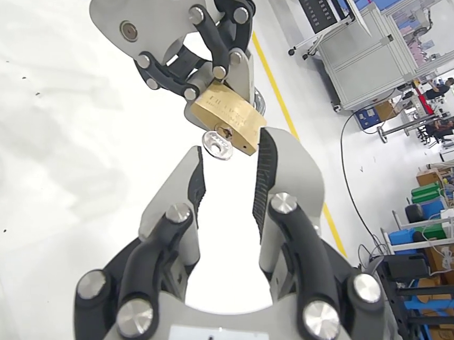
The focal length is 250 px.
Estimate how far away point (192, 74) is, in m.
0.162
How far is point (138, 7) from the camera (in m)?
0.136
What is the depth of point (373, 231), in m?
2.557
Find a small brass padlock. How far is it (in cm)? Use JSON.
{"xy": [218, 108], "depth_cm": 15.2}
